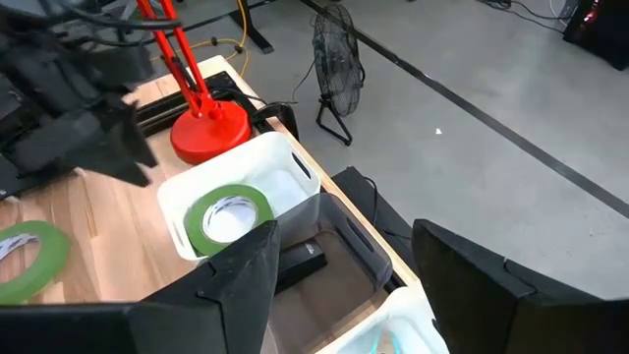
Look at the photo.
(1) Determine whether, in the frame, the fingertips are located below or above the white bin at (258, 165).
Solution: below
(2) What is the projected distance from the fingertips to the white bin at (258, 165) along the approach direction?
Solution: about 40 cm
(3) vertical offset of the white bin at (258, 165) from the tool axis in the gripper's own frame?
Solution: 11 cm down
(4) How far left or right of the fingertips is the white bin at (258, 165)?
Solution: 11 cm left
